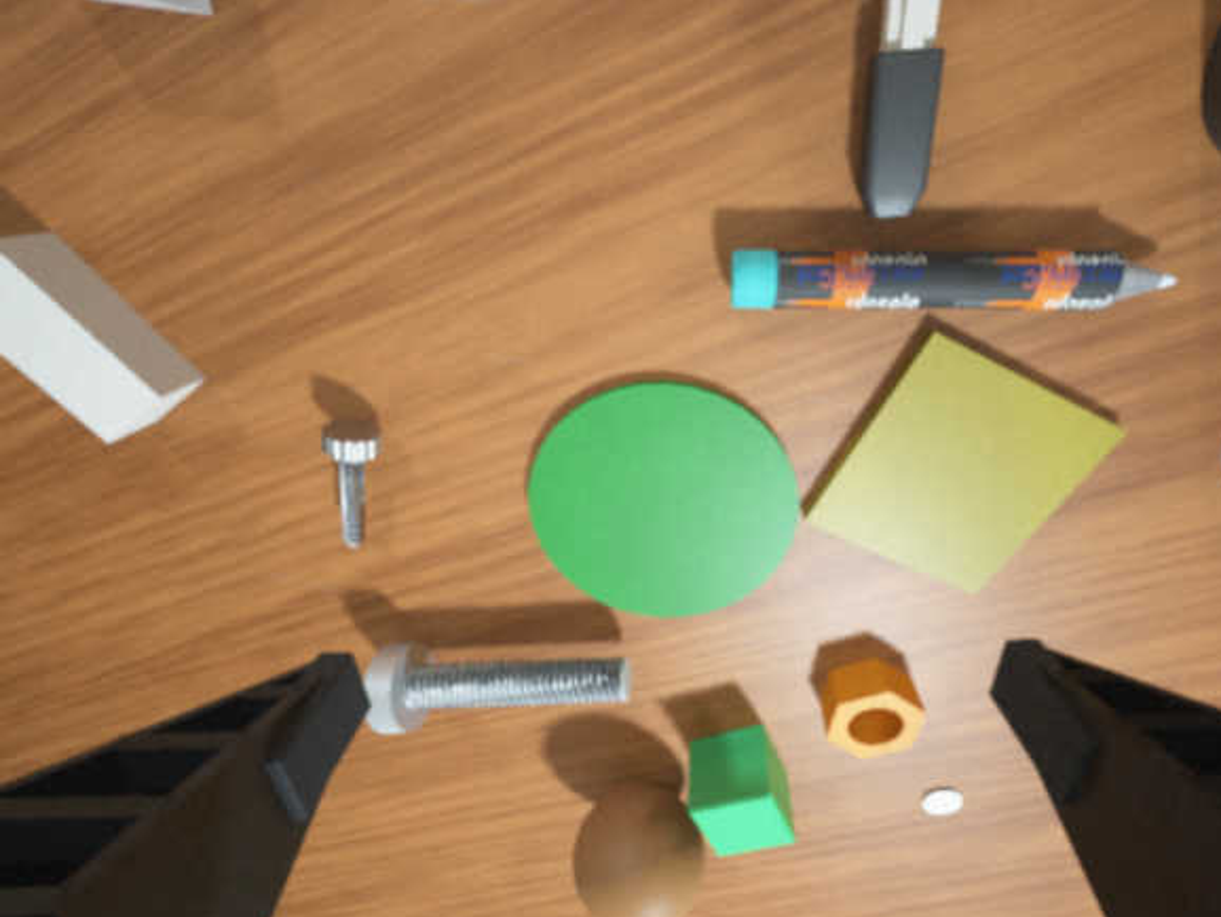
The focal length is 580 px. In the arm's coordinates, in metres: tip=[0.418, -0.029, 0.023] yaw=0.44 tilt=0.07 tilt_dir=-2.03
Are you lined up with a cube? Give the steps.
Cube: pixel (740, 791)
Going straight down, the gripper lands at: (693, 414)
Error right in the image ≈ 0.021 m
Error up in the image ≈ -0.168 m
Image right, in the arm's axes = (cos(yaw), sin(yaw)) = (cos(0.44), sin(0.44)) = (0.905, 0.426)
Image up, in the arm's axes = (-sin(yaw), cos(yaw)) = (-0.426, 0.905)
Move = error right × image right + error up × image up = 0.021 × (0.905, 0.426) + (-0.168) × (-0.426, 0.905) = (0.091, -0.143) m
New position = tip + move = (0.418, -0.029) + (0.091, -0.143) = (0.509, -0.172) m
Length of the move = √(0.091² + (-0.143)²) = 0.169 m
Lined up (within 0.02 m)? 0.169 ≥ 0.02, so no
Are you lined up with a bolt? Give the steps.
Bolt: pixel (351, 451)
Going straight down, the gripper lands at: (693, 414)
Error right in the image ≈ -0.119 m
Error up in the image ≈ -0.008 m
Image right, in the arm's axes = (cos(yaw), sin(yaw)) = (cos(0.44), sin(0.44)) = (0.905, 0.426)
Image up, in the arm's axes = (-sin(yaw), cos(yaw)) = (-0.426, 0.905)
Move = error right × image right + error up × image up = -0.119 × (0.905, 0.426) + (-0.008) × (-0.426, 0.905) = (-0.104, -0.058) m
New position = tip + move = (0.418, -0.029) + (-0.104, -0.058) = (0.314, -0.087) m
Length of the move = √((-0.104)² + (-0.058)²) = 0.119 m
Lined up (within 0.02 m)? 0.119 ≥ 0.02, so no
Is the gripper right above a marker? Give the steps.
Marker: pixel (936, 277)
Going straight down, the gripper lands at: (693, 414)
Error right in the image ≈ 0.070 m
Error up in the image ≈ 0.047 m
Image right, in the arm's axes = (cos(yaw), sin(yaw)) = (cos(0.44), sin(0.44)) = (0.905, 0.426)
Image up, in the arm's axes = (-sin(yaw), cos(yaw)) = (-0.426, 0.905)
Move = error right × image right + error up × image up = 0.070 × (0.905, 0.426) + 0.047 × (-0.426, 0.905) = (0.043, 0.072) m
New position = tip + move = (0.418, -0.029) + (0.043, 0.072) = (0.461, 0.043) m
Length of the move = √(0.043² + 0.072²) = 0.084 m
Lined up (within 0.02 m)? 0.084 ≥ 0.02, so no
